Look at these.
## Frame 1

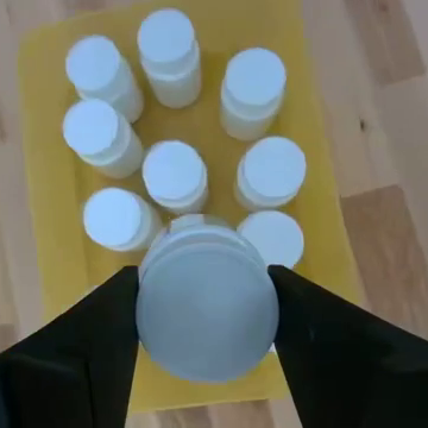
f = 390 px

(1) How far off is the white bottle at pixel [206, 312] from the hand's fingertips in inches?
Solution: 0.7
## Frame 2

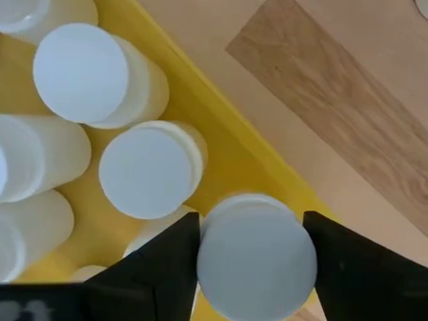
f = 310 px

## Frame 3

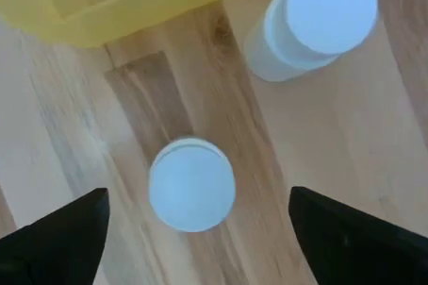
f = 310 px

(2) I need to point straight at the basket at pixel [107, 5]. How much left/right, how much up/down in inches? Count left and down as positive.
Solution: 1.5, -2.7
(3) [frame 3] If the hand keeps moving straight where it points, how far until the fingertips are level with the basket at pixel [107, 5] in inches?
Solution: 1.5
